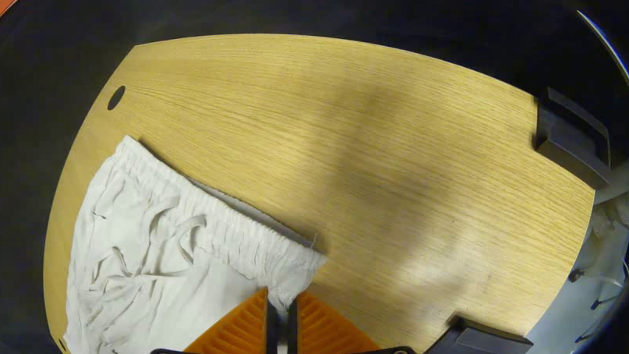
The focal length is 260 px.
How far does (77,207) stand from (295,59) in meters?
0.421

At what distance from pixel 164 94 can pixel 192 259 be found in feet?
0.811

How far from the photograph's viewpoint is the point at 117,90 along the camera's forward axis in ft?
1.117

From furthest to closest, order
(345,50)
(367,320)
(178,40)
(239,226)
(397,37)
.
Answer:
(397,37) → (178,40) → (345,50) → (239,226) → (367,320)

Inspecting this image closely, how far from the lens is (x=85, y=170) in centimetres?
29.2

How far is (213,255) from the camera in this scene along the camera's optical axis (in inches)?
6.63

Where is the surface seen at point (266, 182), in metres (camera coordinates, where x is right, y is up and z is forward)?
(-0.036, -0.005, 0.185)

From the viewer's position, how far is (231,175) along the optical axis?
0.643 ft

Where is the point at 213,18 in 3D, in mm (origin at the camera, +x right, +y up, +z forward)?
(-227, 451, 461)

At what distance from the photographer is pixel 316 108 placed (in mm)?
193

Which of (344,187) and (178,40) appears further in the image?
(178,40)

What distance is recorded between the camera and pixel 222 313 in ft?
0.486

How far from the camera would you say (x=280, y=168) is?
7.30 inches

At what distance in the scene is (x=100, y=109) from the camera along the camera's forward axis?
34.2 centimetres

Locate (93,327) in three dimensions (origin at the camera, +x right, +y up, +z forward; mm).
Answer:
(-291, -236, 174)

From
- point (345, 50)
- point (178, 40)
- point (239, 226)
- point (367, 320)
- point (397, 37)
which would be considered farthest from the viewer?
point (397, 37)

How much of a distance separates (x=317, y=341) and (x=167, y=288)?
0.156m

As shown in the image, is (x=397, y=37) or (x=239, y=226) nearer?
(x=239, y=226)

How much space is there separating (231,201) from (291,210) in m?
0.050

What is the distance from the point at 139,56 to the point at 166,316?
526mm

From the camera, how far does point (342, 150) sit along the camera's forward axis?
17.6 centimetres

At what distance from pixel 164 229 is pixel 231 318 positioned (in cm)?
13.5
